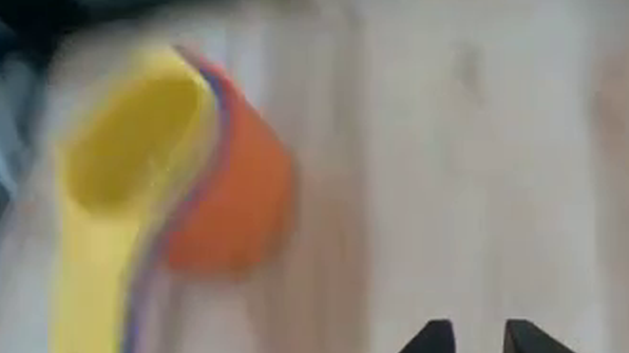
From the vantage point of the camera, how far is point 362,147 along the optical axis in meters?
0.28

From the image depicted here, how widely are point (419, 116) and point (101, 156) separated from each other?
13.3 centimetres

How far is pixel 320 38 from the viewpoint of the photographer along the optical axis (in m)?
0.32

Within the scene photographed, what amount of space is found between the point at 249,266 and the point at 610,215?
15.1 cm

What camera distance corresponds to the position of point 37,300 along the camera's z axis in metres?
0.33

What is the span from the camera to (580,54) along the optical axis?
24.2 cm

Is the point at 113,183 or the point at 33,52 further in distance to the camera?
the point at 33,52

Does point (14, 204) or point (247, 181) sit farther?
point (14, 204)

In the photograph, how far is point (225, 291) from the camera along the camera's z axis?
273 mm

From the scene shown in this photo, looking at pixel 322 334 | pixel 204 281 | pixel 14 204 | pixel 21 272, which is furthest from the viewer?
pixel 14 204

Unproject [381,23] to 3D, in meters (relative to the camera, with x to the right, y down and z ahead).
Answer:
(0.033, -0.073, 0.307)

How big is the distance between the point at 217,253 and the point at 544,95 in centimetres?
15.1

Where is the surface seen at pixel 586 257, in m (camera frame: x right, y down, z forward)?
(0.094, 0.027, 0.200)

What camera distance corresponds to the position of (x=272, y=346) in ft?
0.81

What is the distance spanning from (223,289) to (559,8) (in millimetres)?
188

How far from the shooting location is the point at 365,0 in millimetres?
320

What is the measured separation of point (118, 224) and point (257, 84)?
0.394 feet

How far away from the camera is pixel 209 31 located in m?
0.37

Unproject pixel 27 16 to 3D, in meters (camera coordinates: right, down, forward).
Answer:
(-0.170, -0.095, 0.423)

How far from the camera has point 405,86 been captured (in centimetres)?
28.0

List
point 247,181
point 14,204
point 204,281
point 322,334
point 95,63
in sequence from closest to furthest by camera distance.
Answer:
point 322,334, point 247,181, point 204,281, point 14,204, point 95,63

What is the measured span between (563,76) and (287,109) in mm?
131
